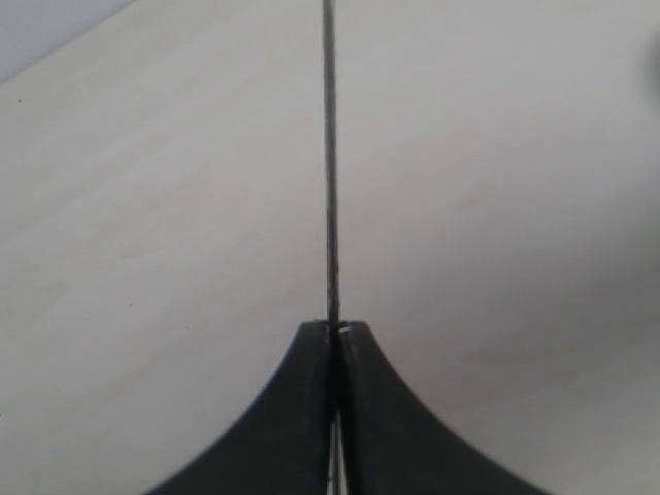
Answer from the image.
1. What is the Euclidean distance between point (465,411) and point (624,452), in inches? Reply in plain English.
A straight line from point (465,411) to point (624,452) would be 2.3 inches long.
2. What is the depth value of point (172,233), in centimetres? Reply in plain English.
Point (172,233) has a depth from the camera of 26.5 centimetres.
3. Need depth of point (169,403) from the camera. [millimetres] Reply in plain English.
Looking through the camera, point (169,403) is about 239 millimetres away.
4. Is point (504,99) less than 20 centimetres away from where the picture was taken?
Nope
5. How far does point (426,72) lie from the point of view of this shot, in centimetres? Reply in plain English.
The depth of point (426,72) is 25.6 centimetres.
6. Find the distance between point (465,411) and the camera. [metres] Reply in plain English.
Point (465,411) sits 0.208 metres from the camera.
